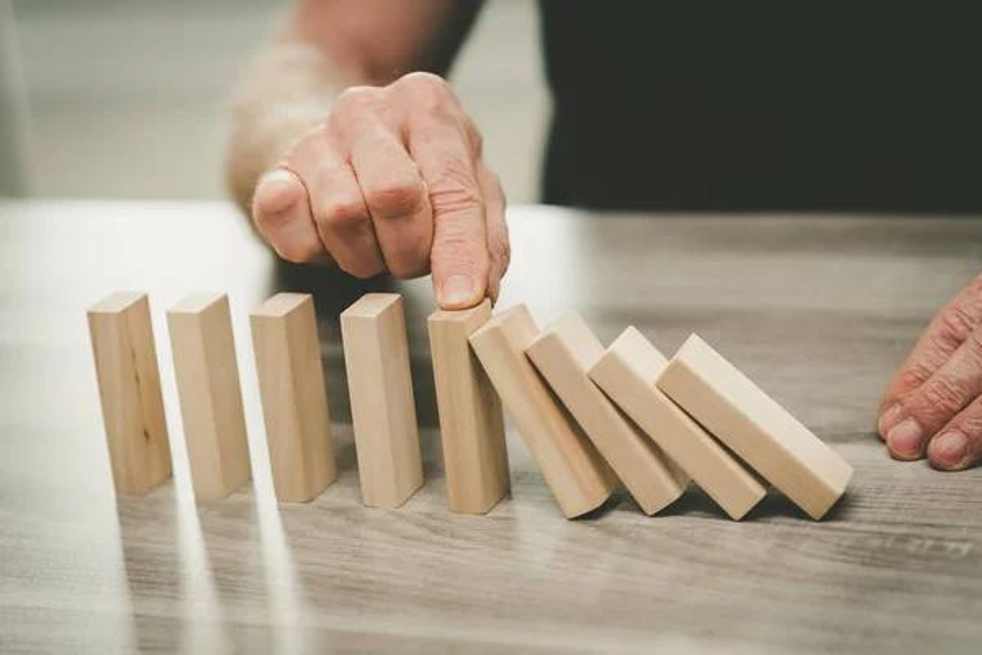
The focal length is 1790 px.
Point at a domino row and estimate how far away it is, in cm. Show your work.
Location: (475, 372)
Endpoints: (102, 379), (848, 470)
Span in pixels = √((848 − 102)² + (470 − 379)²) = 752 px
True span ≈ 25.9 cm
Depth = focal length × true span / span in pixels = 1790 × 25.9 / 752 = 61.7 cm
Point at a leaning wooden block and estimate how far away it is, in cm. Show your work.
Location: (382, 400)
Endpoints: (370, 293), (393, 506)
Span in pixels = √((393 − 370)² + (506 − 293)²) = 214 px
True span ≈ 7.5 cm
Depth = focal length × true span / span in pixels = 1790 × 7.5 / 214 = 62.7 cm
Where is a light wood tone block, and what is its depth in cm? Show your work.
Location: (542, 415)
Endpoints: (491, 320), (593, 508)
Span in pixels = √((593 − 491)² + (508 − 320)²) = 214 px
True span ≈ 7.3 cm
Depth = focal length × true span / span in pixels = 1790 × 7.3 / 214 = 61.1 cm
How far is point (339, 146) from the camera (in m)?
0.674
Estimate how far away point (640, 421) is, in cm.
59.8
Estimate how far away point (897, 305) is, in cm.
80.3
